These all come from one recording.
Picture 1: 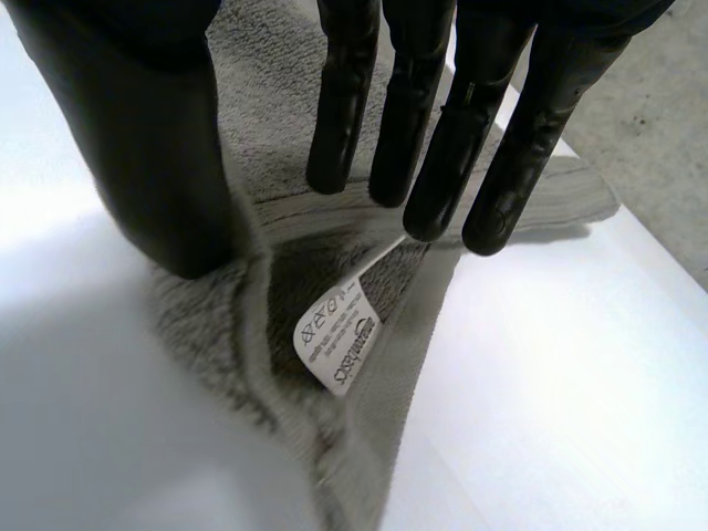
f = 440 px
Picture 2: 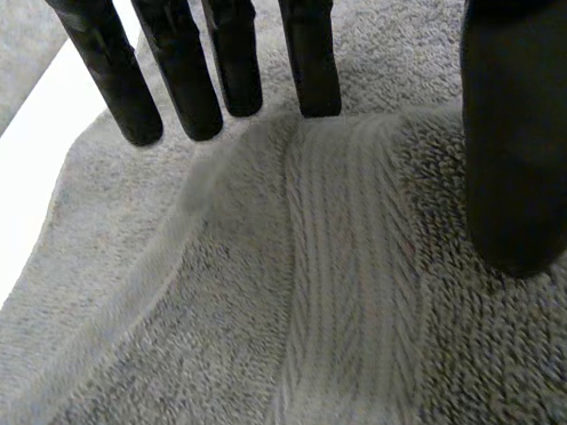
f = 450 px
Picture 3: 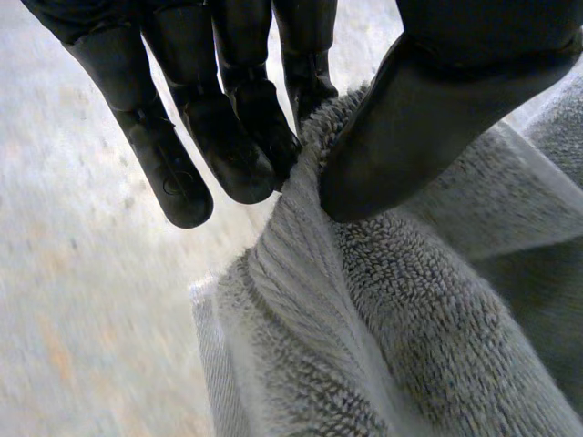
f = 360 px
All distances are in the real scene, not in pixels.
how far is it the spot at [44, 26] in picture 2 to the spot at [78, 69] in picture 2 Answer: 12.0 cm.
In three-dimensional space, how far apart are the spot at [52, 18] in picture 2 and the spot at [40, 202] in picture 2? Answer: 31.7 cm.
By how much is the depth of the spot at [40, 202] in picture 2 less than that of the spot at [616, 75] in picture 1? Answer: 16.0 cm.
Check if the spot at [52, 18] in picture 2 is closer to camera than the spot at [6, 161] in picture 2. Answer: No.
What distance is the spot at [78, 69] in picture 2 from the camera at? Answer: 49.9 cm.
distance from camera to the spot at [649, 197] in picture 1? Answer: 54.6 cm.
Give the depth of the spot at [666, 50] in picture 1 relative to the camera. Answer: 50.3 cm.
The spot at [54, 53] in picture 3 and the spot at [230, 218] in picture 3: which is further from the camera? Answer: The spot at [54, 53] in picture 3.
